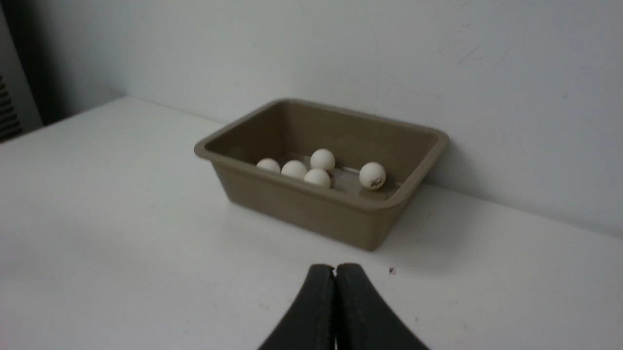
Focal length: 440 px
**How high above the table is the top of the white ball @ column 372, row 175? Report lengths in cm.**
4.0 centimetres

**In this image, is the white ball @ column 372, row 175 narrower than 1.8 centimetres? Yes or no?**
no

